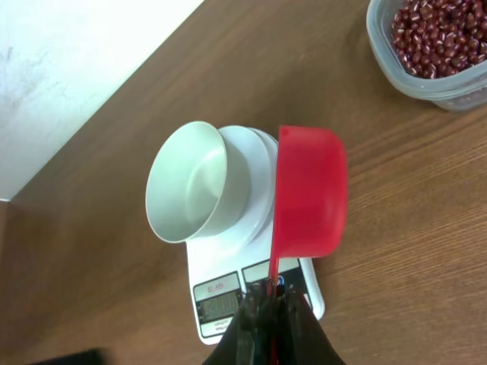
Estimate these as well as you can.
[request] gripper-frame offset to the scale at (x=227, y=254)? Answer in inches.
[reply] It's 2.2 in to the left, 5.4 in down and 8.1 in forward.
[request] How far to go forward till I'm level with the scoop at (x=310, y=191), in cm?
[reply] Around 1.7 cm forward.
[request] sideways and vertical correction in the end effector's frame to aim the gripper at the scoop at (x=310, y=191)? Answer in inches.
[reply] The sideways and vertical offset from the gripper's axis to the scoop at (x=310, y=191) is 0.4 in to the right and 1.1 in up.
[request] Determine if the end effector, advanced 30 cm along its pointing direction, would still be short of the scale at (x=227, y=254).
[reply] No.
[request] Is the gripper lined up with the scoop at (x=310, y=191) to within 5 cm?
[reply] Yes.
